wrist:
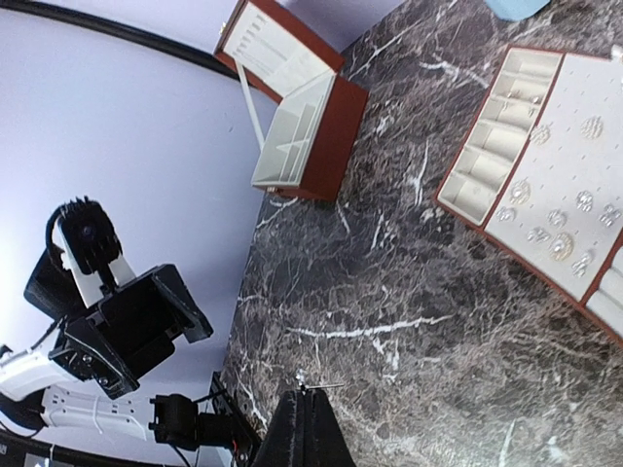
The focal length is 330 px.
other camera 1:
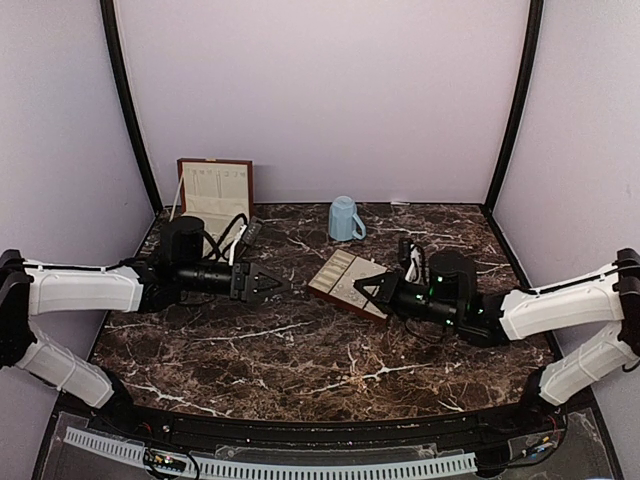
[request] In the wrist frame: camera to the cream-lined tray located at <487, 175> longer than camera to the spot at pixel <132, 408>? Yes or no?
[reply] No
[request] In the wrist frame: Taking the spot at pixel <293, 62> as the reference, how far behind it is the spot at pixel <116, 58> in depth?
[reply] Just about 6.5 inches.
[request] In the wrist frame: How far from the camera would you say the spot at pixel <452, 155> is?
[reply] The depth is 11.1 inches.
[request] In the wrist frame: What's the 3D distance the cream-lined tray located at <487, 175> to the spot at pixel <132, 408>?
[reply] About 22.1 inches, straight-line.
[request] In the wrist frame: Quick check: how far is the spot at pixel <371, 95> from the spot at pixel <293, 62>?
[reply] About 5.6 inches.
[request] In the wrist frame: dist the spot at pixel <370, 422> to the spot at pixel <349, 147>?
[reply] Estimated: 13.5 inches.
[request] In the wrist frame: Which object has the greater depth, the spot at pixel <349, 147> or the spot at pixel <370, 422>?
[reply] The spot at pixel <349, 147> is further away.
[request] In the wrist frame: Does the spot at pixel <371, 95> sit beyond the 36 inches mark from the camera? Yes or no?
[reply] No
